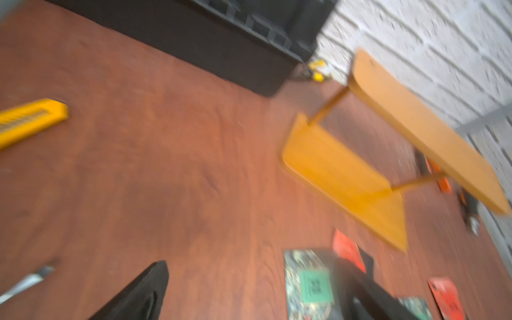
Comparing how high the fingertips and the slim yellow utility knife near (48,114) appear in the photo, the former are lower.
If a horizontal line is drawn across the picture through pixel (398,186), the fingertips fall below it.
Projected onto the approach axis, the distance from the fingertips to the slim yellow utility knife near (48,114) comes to 5.2 inches.
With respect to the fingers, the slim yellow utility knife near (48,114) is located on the left.
